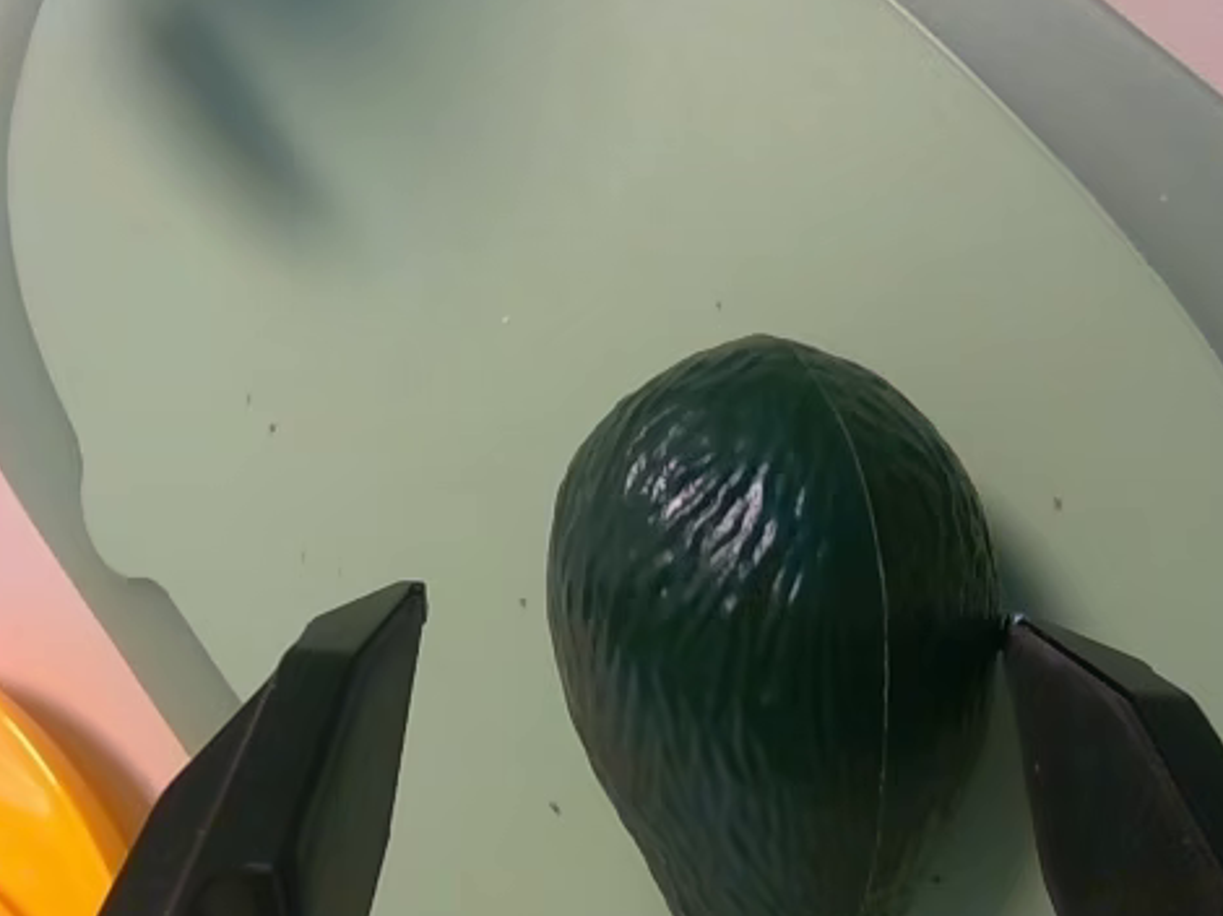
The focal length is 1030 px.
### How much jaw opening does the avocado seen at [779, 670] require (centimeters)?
approx. 5.8 centimeters

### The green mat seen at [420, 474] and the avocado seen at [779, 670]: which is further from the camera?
the green mat

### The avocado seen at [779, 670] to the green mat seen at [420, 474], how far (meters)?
approx. 0.123 meters

